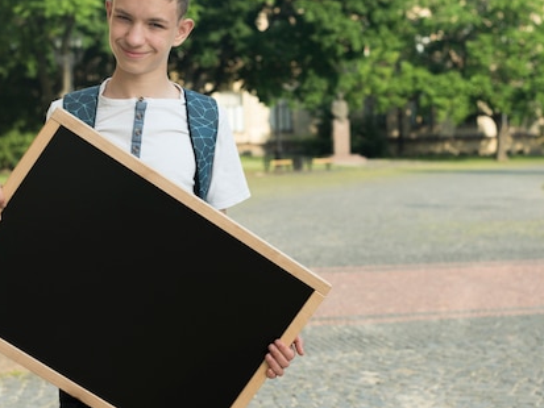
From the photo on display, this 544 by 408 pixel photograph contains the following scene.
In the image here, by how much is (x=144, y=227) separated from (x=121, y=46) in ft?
1.48

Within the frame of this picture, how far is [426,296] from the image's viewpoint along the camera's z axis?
10.5m

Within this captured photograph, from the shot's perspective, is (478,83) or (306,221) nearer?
(306,221)

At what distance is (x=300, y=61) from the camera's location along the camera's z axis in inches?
1511

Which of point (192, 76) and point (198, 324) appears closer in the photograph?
point (198, 324)

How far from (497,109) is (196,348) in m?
55.8

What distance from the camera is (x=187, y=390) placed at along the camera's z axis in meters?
2.72

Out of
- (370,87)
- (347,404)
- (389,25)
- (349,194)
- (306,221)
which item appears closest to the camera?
(347,404)

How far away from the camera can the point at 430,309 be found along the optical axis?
9.83 m

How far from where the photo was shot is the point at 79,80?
42.7 m

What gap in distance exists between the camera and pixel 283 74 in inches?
1539

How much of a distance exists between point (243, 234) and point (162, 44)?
0.53 m

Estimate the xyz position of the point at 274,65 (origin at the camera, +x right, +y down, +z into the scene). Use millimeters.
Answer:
(91, -4756, 38444)

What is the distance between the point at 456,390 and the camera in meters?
6.71

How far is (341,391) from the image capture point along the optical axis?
6.75 meters

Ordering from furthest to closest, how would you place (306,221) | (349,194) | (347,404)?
(349,194)
(306,221)
(347,404)

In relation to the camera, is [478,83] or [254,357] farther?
[478,83]

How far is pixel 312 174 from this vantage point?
133 ft

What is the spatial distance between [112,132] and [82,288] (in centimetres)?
41

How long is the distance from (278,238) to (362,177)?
73.9ft

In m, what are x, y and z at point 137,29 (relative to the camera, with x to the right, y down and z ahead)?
(-0.33, -0.42, 2.74)

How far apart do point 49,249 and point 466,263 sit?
35.0 ft

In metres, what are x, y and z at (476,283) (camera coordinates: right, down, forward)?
(2.09, 0.82, 11.43)
